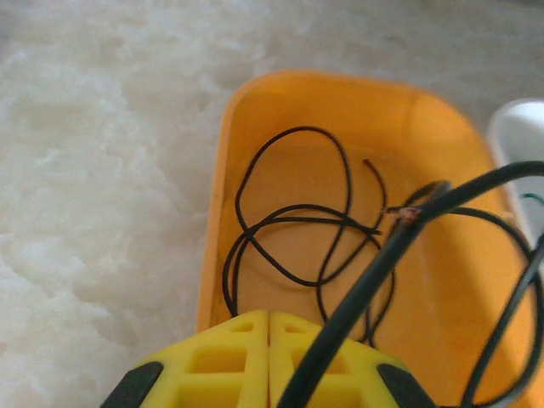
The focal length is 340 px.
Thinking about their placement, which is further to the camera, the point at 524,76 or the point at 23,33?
the point at 524,76

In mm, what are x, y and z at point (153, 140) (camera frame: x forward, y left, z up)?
(252, 85, 50)

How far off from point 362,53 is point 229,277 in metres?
0.257

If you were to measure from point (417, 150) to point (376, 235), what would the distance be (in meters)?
0.070

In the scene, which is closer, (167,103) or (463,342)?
(463,342)

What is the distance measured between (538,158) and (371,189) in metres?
0.156

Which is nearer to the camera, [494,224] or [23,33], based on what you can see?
[494,224]

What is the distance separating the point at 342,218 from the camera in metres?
0.238

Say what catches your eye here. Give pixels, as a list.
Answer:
- black cable (293, 210)
- orange tray (223, 204)

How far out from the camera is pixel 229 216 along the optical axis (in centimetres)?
21.7

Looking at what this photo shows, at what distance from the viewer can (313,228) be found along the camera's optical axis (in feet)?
0.767

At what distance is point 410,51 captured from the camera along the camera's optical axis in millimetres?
339

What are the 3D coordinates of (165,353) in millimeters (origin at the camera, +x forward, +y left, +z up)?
(69, 21, -30)

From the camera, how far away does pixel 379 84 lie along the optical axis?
21.6cm

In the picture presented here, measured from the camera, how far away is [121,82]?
0.272m

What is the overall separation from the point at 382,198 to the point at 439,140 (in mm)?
55

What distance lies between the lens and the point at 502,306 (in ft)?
0.579

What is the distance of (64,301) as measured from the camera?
0.195m
